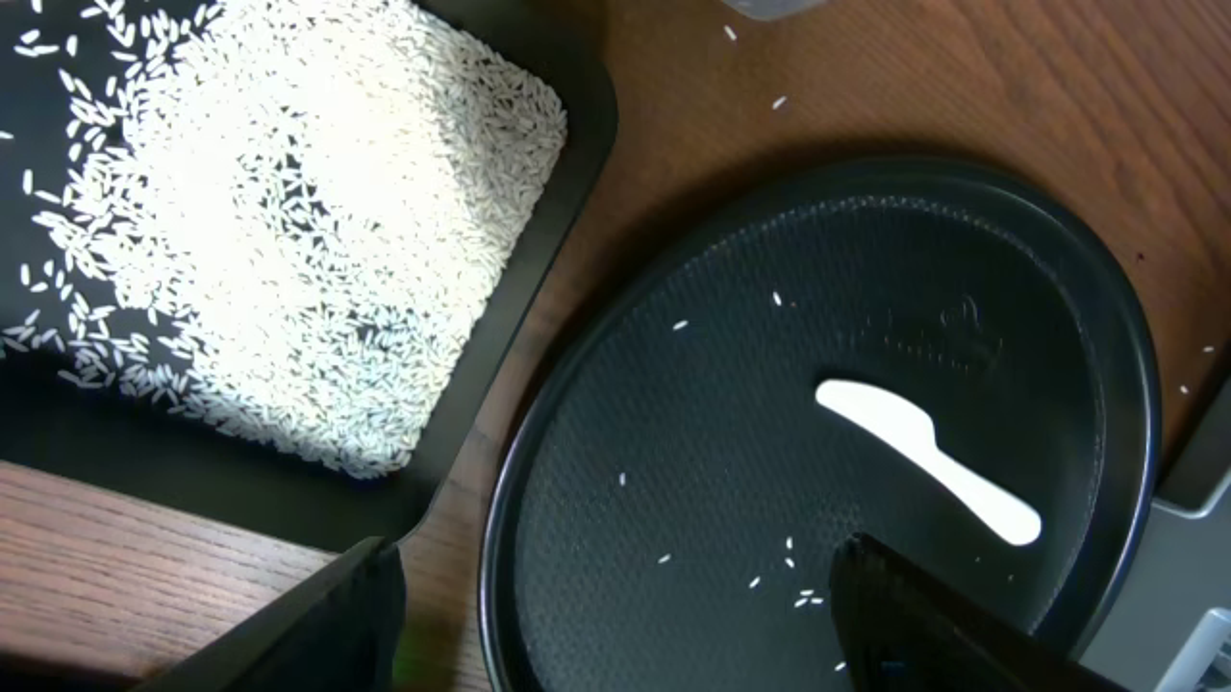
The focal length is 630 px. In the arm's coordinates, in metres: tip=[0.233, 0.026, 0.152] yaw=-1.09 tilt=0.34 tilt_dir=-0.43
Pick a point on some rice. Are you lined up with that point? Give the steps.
Rice: pixel (314, 247)
Spot straight below the gripper: (509, 339)
Offset right in the picture ~ -0.066 m
Offset up in the picture ~ 0.036 m
Picture right, in the arm's axes = (cos(yaw), sin(yaw)) = (cos(-1.09), sin(-1.09)) = (0.462, -0.887)
Picture up, in the arm's axes = (-sin(yaw), cos(yaw)) = (0.887, 0.462)
Move = offset right * picture right + offset up * picture up = -0.066 * (0.462, -0.887) + 0.036 * (0.887, 0.462) = (0.001, 0.075) m
Goal = tip + move = (0.233, 0.026) + (0.001, 0.075) = (0.234, 0.101) m
Distance to move = sqrt(0.001**2 + 0.075**2) = 0.075 m
Lined up (within 0.02 m)? 0.075 >= 0.02, so no
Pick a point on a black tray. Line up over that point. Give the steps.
Black tray: pixel (100, 439)
Spot straight below the gripper: (509, 339)
Offset right in the picture ~ -0.135 m
Offset up in the picture ~ -0.025 m
Picture right, in the arm's axes = (cos(yaw), sin(yaw)) = (cos(-1.09), sin(-1.09)) = (0.462, -0.887)
Picture up, in the arm's axes = (-sin(yaw), cos(yaw)) = (0.887, 0.462)
Move = offset right * picture right + offset up * picture up = -0.135 * (0.462, -0.887) + (-0.025) * (0.887, 0.462) = (-0.085, 0.108) m
Goal = tip + move = (0.233, 0.026) + (-0.085, 0.108) = (0.148, 0.134) m
Distance to move = sqrt((-0.085)**2 + 0.108**2) = 0.137 m
Already lined up (within 0.02 m)? 0.137 >= 0.02, so no
